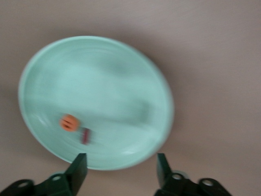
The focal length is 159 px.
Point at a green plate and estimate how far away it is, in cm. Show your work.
Pixel: (122, 73)
Edges: (21, 77), (170, 127)
Span in pixels = sqrt((170 - 21)^2 + (127 - 77)^2) = 157 px
Real span: about 21.4 cm
Depth = focal length * real span / span in pixels = 159 * 21.4 / 157 = 21.7 cm
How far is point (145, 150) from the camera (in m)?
0.24
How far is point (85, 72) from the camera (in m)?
0.21
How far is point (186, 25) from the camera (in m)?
0.19
